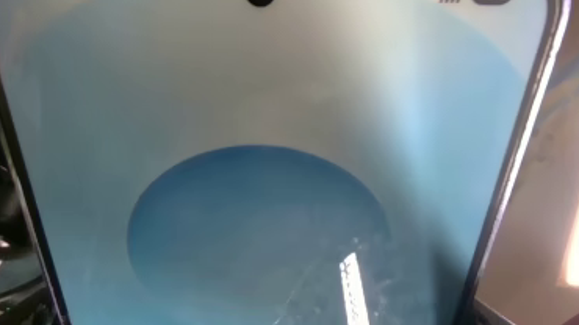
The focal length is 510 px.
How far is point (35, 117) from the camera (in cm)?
7.1
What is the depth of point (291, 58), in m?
0.07
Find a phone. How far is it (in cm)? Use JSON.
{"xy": [266, 96], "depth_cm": 6.7}
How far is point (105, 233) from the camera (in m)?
0.08
